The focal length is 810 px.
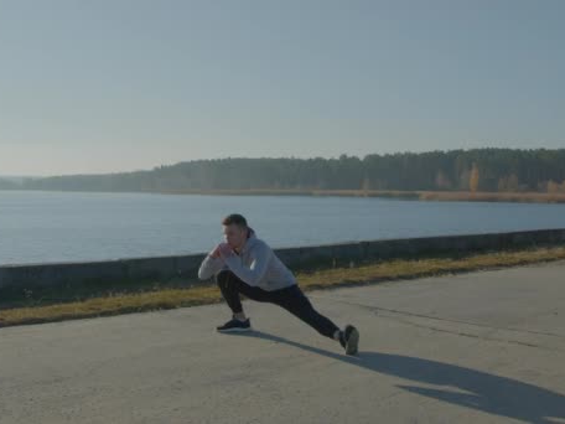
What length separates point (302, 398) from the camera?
5232 mm

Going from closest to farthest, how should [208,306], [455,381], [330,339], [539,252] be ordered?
1. [455,381]
2. [330,339]
3. [208,306]
4. [539,252]

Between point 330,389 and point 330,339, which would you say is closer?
point 330,389

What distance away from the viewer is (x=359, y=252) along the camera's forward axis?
1549 cm

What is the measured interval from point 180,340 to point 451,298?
406 centimetres

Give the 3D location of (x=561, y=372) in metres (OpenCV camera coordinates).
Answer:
(2.07, 1.19, 6.08)

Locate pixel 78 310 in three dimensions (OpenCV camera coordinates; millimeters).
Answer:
(-2143, 1036, 8475)

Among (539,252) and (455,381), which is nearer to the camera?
(455,381)

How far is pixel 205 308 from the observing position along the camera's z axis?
8.81 meters

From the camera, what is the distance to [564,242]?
20.9 meters

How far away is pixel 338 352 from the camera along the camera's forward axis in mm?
6636

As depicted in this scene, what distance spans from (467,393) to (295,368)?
1278 millimetres

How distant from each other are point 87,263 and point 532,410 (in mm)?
7844

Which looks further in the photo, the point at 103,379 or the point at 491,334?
the point at 491,334

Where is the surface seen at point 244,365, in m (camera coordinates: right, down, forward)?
(-0.28, 1.15, 6.11)

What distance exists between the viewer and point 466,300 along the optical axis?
31.6 feet

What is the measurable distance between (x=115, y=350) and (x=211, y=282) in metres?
5.53

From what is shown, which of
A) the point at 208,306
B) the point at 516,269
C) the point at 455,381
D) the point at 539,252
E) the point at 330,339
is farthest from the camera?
the point at 539,252

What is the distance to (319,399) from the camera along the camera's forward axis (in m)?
5.21

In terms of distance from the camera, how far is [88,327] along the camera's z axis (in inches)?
297

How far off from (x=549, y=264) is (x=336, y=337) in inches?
342

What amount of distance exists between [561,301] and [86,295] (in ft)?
19.5

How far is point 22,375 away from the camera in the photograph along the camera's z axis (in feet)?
18.6
